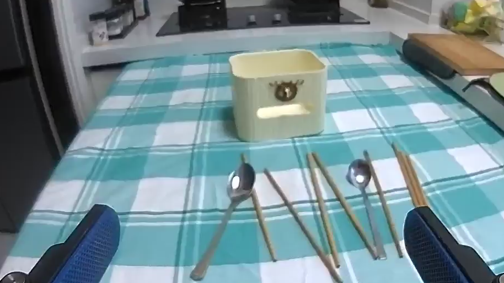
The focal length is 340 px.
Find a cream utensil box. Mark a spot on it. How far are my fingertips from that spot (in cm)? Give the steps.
Where the fingertips would meet: pixel (259, 200), depth ~ 13.1 cm
Cream utensil box: pixel (279, 88), depth ~ 55.5 cm
Forward = object depth - fingertip depth = 55.5 - 13.1 = 42.4 cm
Right of the fingertips ~ 3.2 cm
Down from the fingertips ~ -7.2 cm
Total distance = sqrt(forward**2 + right**2 + down**2) = sqrt(42.4**2 + 3.2**2 + (-7.2)**2) = 43.1 cm
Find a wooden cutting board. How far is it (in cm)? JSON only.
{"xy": [462, 54], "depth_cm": 77.0}
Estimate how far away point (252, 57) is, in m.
0.65
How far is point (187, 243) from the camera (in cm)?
39.0
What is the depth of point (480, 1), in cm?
89.5
